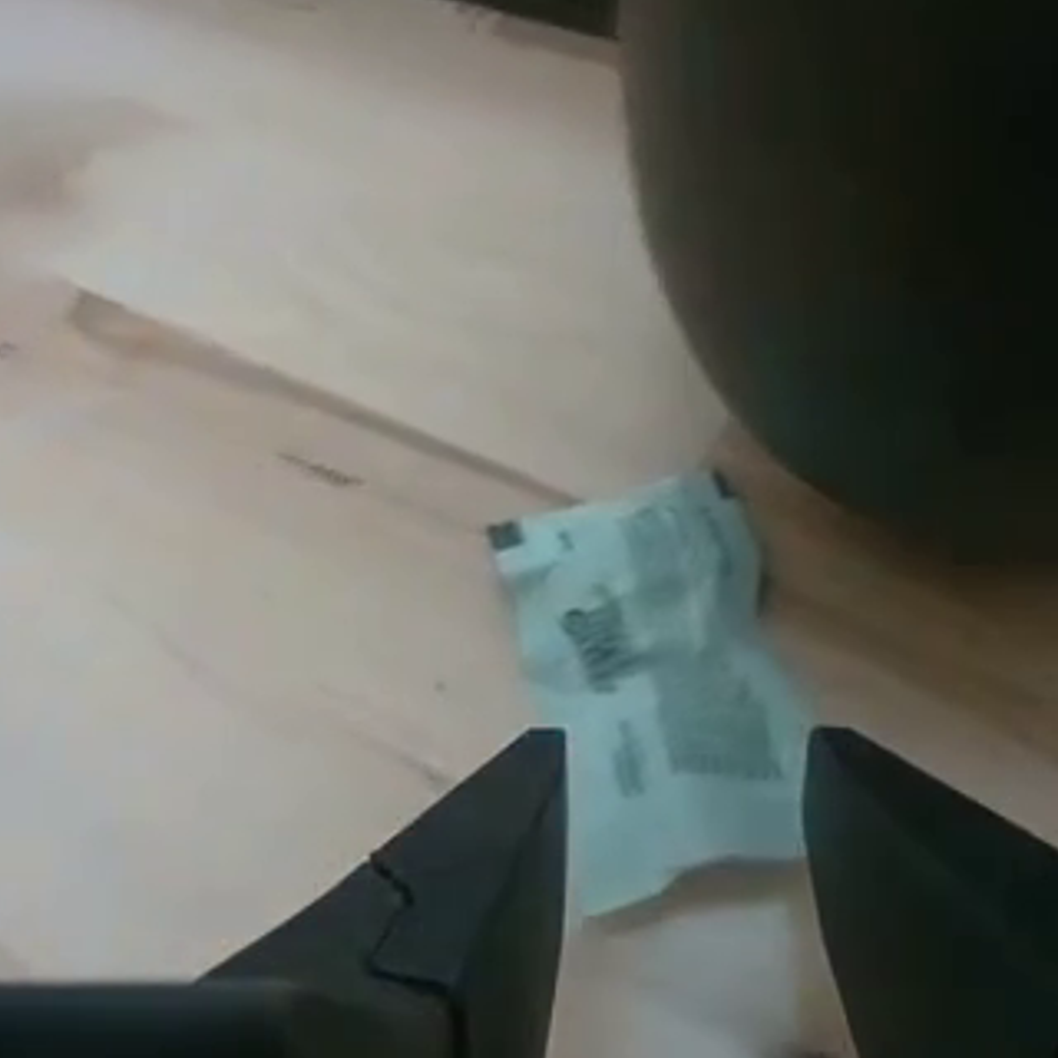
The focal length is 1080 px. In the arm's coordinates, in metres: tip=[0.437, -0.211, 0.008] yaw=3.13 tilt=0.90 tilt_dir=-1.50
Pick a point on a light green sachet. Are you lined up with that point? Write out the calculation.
Light green sachet: pixel (629, 573)
Spot straight below the gripper: (691, 837)
Gap right in the image ≈ -0.006 m
Gap up in the image ≈ 0.037 m
Image right, in the arm's axes = (cos(yaw), sin(yaw)) = (cos(3.13), sin(3.13)) = (-1.000, 0.012)
Image up, in the arm's axes = (-sin(yaw), cos(yaw)) = (-0.012, -1.000)
Move = gap right * image right + gap up * image up = -0.006 * (-1.000, 0.012) + 0.037 * (-0.012, -1.000) = (0.006, -0.037) m
Goal = tip + move = (0.437, -0.211) + (0.006, -0.037) = (0.443, -0.248) m
Distance to move = sqrt(0.006^2 + (-0.037)^2) = 0.037 m
Lined up (within 0.02 m)? 0.037 >= 0.02, so no
